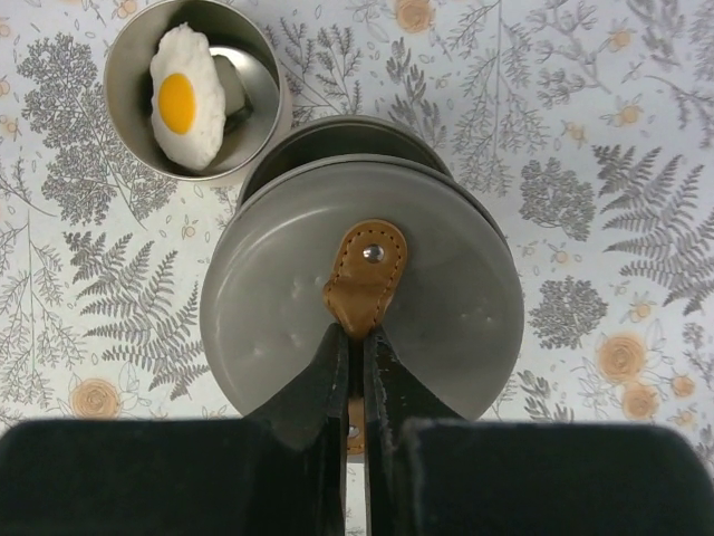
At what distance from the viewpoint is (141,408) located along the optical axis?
38.9cm

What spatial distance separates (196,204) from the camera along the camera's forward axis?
377 mm

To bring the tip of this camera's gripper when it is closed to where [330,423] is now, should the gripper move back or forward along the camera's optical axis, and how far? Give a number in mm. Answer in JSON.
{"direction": "back", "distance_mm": 75}

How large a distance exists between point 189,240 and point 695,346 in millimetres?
417

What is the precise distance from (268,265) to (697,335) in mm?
392

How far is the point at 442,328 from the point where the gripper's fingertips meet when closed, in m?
0.03

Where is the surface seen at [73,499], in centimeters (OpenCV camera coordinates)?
(-1.8, 1.5, 3.1)

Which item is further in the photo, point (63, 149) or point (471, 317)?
point (63, 149)

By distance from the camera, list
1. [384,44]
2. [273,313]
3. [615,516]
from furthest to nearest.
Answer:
1. [384,44]
2. [273,313]
3. [615,516]

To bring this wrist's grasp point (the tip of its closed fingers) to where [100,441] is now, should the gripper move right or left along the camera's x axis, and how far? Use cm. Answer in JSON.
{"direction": "left", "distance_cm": 1.8}

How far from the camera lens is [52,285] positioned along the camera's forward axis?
0.38m

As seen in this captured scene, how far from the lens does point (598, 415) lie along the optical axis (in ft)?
1.28

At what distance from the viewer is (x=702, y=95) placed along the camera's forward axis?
0.37 m

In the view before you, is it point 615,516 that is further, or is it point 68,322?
point 68,322

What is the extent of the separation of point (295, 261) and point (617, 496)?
0.396 feet

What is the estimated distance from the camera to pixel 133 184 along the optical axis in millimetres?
376

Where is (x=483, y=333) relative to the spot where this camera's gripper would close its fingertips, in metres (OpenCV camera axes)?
(0.040, 0.001, 0.005)

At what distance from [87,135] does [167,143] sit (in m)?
0.08

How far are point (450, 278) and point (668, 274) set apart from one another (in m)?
0.32

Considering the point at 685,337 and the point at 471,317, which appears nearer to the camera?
the point at 471,317

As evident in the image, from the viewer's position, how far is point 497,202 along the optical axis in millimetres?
378

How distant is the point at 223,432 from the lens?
0.03 meters

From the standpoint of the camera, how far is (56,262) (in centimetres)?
38.0

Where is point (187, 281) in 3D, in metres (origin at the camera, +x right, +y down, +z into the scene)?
(-0.133, 0.011, 0.381)

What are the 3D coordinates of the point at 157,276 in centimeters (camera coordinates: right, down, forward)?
(-15.7, 0.7, 38.1)

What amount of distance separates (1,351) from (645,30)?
22.29 inches

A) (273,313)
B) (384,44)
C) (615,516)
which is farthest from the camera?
(384,44)
